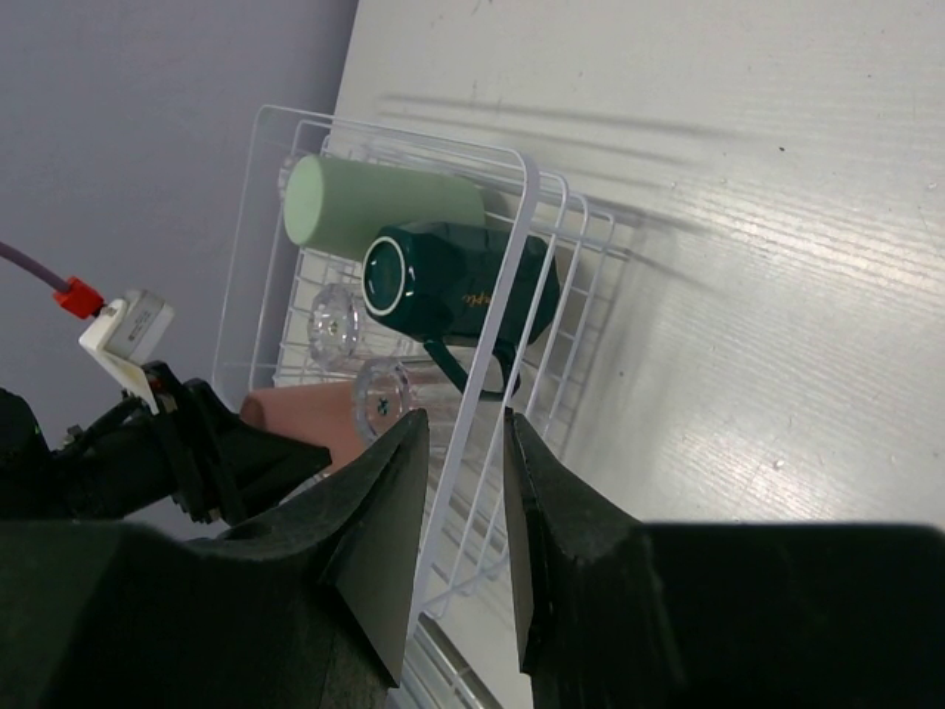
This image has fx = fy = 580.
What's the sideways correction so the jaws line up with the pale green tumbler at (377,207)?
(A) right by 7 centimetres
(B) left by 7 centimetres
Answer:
B
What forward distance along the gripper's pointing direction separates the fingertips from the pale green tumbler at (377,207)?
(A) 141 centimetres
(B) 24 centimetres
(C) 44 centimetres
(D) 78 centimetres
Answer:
B
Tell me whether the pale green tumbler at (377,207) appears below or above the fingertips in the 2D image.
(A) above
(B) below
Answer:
A
